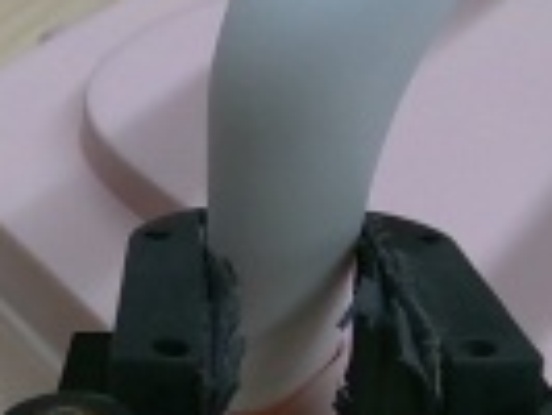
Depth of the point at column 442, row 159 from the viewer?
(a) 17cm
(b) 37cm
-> a
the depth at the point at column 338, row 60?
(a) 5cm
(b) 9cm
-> b
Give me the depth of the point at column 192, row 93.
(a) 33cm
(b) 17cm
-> b
